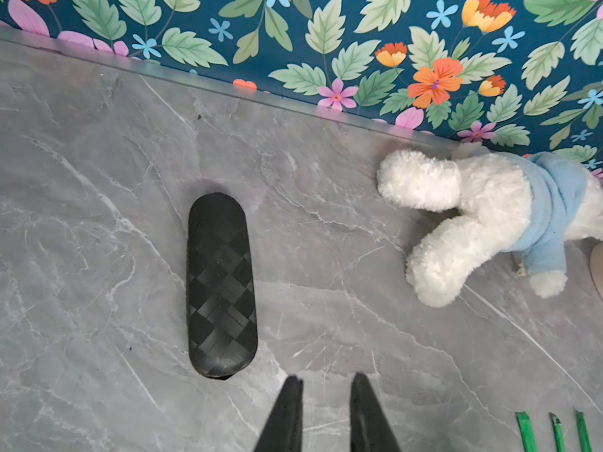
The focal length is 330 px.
Prompt: Tell me the distance from the camera to pixel (172, 21).
Response: about 14.8 in

Prompt: Checking: how far is the black woven case at (221, 284) from the blue sweater at (548, 204)?
Response: about 14.5 in

Prompt: What's farther from the viewpoint: pixel (348, 99) or the black woven case at (221, 284)?
Response: pixel (348, 99)

Prompt: Which of the two, the blue sweater at (548, 204) or pixel (110, 448), is further from the camera?
Response: the blue sweater at (548, 204)

Prompt: How far from the camera would you say pixel (379, 158) is?
Response: about 18.1 in

Prompt: Which is further into the scene, pixel (517, 103) or pixel (39, 190)?
Response: pixel (517, 103)

